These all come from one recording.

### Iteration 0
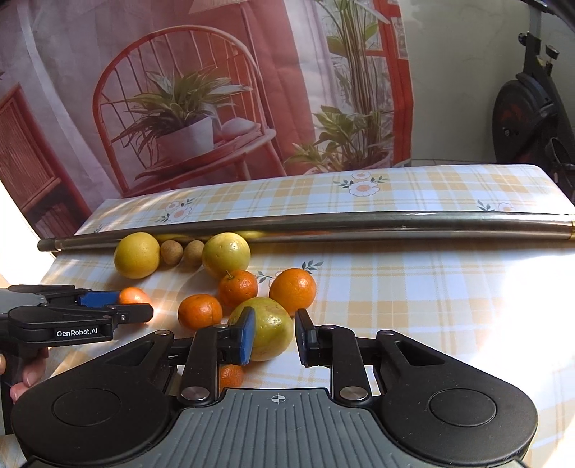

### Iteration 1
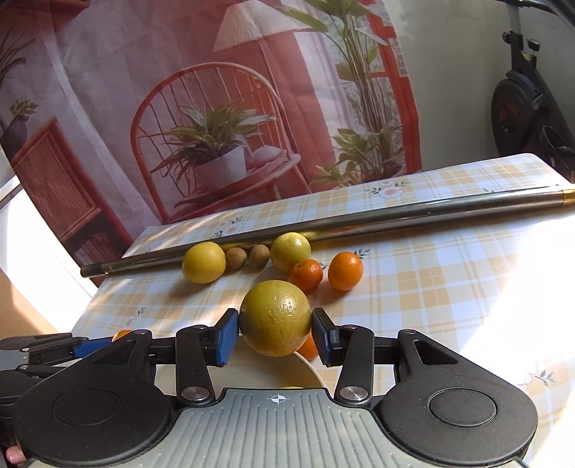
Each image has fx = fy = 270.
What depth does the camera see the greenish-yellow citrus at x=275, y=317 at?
about 0.129 m
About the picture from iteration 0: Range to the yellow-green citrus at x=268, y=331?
about 0.156 m
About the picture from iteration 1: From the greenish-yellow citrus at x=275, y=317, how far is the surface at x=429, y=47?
about 1.366 m
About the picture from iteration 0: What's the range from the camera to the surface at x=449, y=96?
about 0.863 m
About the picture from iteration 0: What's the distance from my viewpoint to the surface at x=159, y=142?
about 0.559 m
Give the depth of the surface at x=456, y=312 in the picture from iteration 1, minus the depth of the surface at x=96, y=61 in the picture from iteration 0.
-0.177 m
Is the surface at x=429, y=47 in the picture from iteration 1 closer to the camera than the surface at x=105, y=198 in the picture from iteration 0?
no
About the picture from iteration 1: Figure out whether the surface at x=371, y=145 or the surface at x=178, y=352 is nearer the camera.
the surface at x=178, y=352
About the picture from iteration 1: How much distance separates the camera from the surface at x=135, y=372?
about 0.061 m
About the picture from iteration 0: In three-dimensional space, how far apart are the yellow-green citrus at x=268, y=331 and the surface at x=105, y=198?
about 0.637 m
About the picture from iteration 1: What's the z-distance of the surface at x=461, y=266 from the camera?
about 0.226 m
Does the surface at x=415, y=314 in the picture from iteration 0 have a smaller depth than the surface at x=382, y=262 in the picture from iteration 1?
yes
